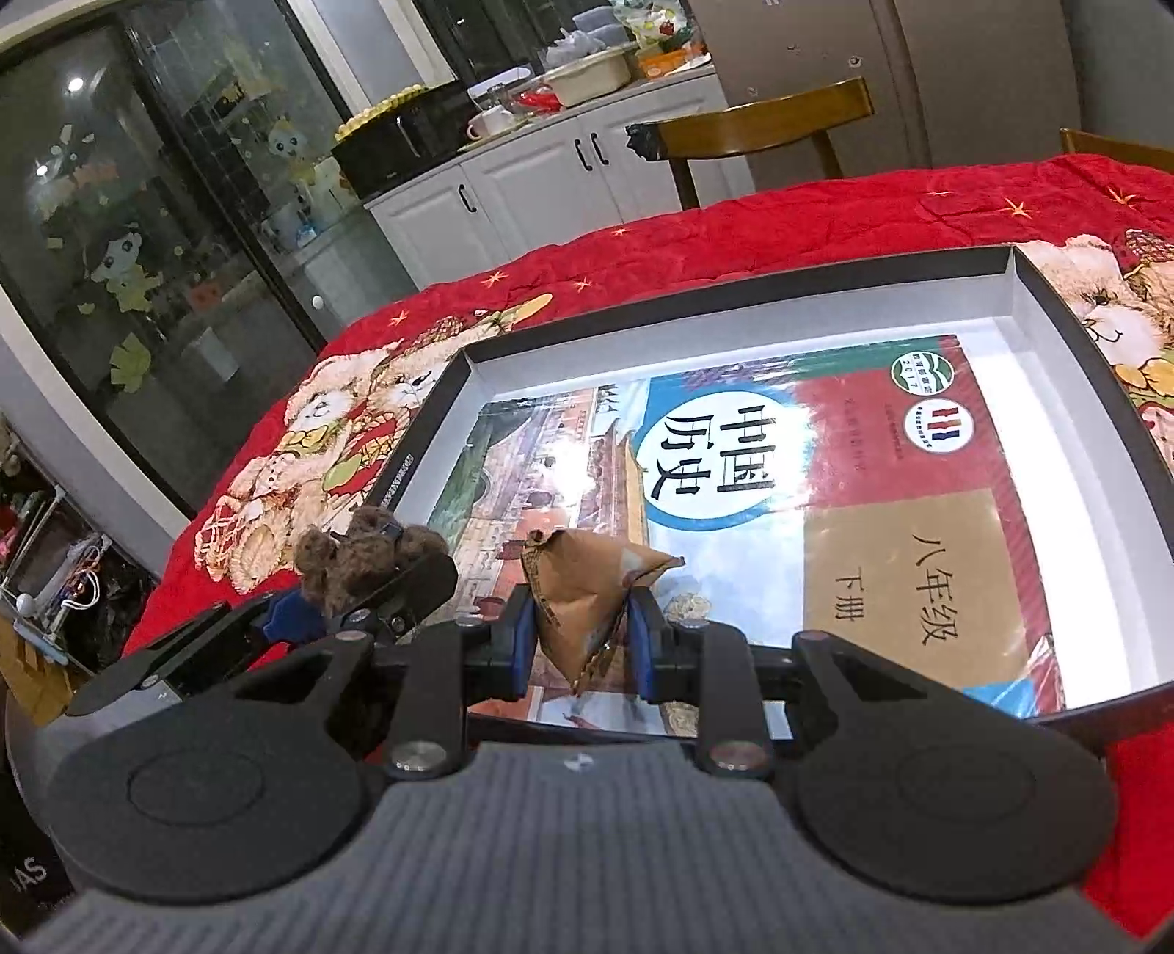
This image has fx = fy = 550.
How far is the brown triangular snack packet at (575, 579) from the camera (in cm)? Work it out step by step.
Actual span ≈ 3.0 cm
Edges: (527, 539), (619, 616)
Apparent span = √((619 - 527)² + (616 - 539)²) = 120 px
Depth = focal length · actual span / apparent span = 550 · 3.0 / 120 = 13.8 cm
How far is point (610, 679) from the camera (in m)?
0.168
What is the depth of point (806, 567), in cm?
17.2
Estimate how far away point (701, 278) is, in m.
0.354
